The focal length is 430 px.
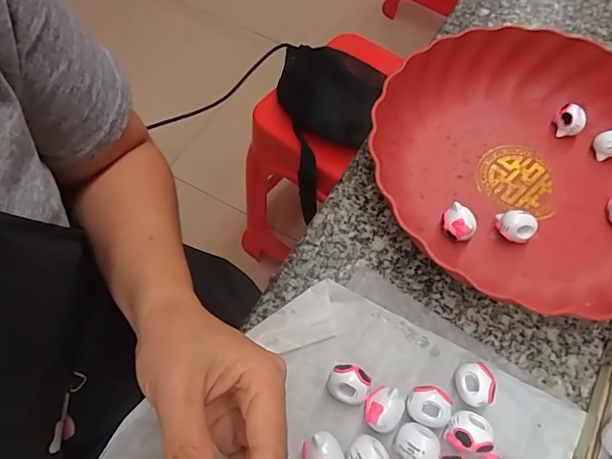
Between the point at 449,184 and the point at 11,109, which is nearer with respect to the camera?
the point at 11,109

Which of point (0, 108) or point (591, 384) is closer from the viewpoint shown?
point (0, 108)

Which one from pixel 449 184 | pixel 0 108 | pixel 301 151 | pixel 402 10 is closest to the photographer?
pixel 0 108

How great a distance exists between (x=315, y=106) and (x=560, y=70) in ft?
1.185

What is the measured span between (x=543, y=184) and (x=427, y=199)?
0.096 metres

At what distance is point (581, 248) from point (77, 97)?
35.6 centimetres

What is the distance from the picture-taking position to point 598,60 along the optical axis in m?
0.351

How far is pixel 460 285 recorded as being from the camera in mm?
304

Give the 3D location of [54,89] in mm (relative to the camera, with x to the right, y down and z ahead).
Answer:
(-137, -77, 241)

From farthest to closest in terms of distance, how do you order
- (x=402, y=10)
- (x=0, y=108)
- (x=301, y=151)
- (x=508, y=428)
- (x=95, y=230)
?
(x=402, y=10) > (x=301, y=151) > (x=95, y=230) > (x=508, y=428) > (x=0, y=108)

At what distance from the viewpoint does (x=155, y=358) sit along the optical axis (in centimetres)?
19.3

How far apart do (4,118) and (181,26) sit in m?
1.728

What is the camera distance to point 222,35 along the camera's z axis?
1.661 meters

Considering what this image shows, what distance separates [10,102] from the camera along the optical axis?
0.208m

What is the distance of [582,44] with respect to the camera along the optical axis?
1.156 ft

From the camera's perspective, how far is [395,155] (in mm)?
348

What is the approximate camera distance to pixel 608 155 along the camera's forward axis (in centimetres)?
34.5

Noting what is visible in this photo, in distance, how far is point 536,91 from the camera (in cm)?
37.9

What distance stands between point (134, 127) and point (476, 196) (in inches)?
10.94

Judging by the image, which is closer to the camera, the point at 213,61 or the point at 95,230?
the point at 95,230

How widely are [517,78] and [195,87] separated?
59.46 inches

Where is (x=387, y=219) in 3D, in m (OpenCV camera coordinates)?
(0.062, -0.008, 0.330)

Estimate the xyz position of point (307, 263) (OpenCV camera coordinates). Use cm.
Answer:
(0.2, 2.5, 31.5)
